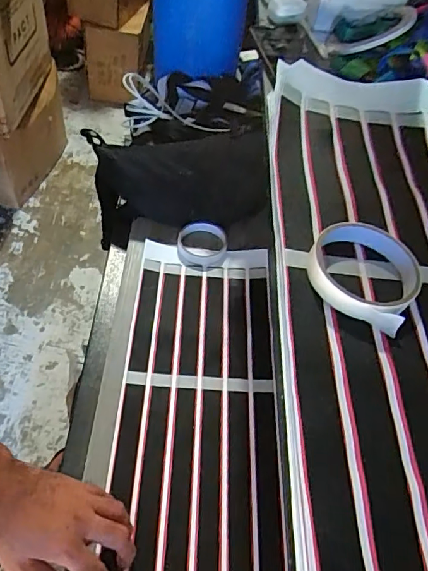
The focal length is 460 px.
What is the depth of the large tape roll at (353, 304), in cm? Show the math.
Edge pixels: (313, 243), (416, 298)
True span ≈ 9.3 cm
Span in pixels = √((416 - 313)² + (298 - 243)²) = 117 px
Distance from the camera = focal length · true span / span in pixels = 460 · 9.3 / 117 = 36.6 cm
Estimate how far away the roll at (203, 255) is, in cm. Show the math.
Edge pixels: (176, 245), (227, 245)
True span ≈ 8.8 cm
Span in pixels = 227 - 176 = 51 px
Distance from the camera = focal length · true span / span in pixels = 460 · 8.8 / 51 = 79.4 cm
